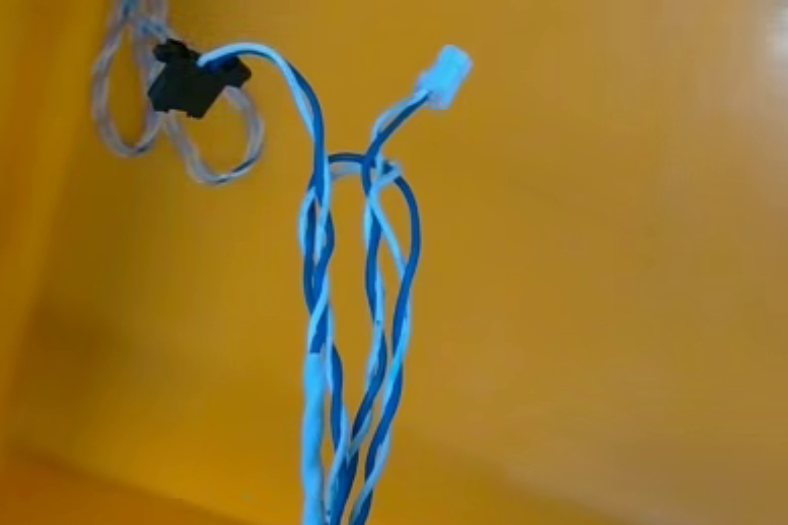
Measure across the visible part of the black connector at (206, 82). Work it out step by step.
Actual size ≈ 2.2 cm
Endpoints: (156, 74), (240, 88)
Size in the image = √((240 − 156)² + (88 − 74)²) = 85 px
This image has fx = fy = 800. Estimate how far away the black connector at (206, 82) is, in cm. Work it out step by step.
Distance = focal length × actual size / size in the image = 800 × 2.2 / 85 = 20.7 cm
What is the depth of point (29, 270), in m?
0.224
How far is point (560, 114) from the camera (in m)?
0.205
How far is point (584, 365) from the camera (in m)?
0.227
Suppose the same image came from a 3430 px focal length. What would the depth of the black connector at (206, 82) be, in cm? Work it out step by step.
Distance = focal length × actual size / size in the image = 3430 × 2.2 / 85 = 88.8 cm
